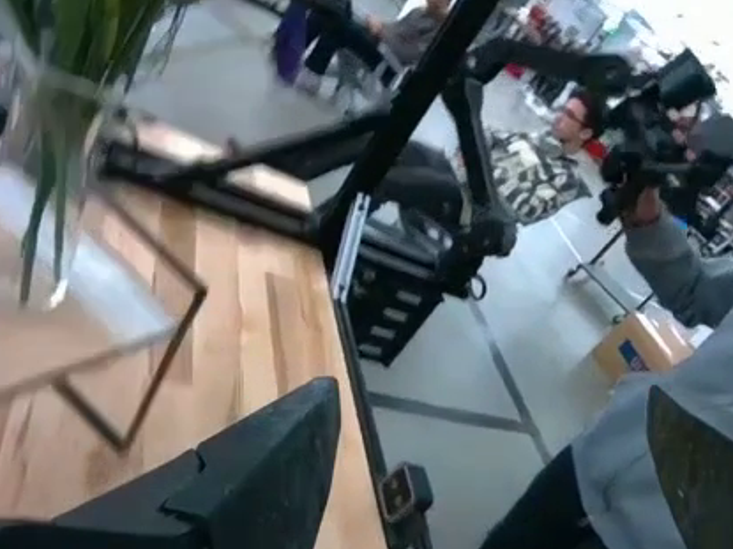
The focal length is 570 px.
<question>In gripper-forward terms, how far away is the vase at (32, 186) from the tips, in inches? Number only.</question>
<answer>8.3</answer>
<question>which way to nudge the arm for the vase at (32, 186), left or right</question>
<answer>left</answer>
